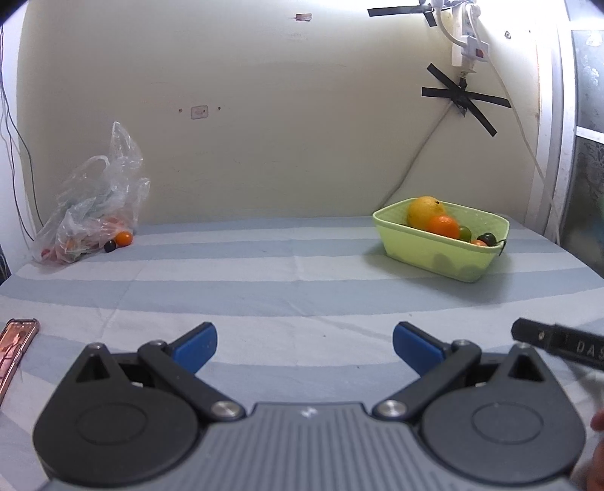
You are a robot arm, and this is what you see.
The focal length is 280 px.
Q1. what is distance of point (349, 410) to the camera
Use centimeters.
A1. 5.9 centimeters

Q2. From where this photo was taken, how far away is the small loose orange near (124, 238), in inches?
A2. 16.8 inches

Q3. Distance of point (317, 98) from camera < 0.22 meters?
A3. no

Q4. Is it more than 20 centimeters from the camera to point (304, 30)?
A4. yes

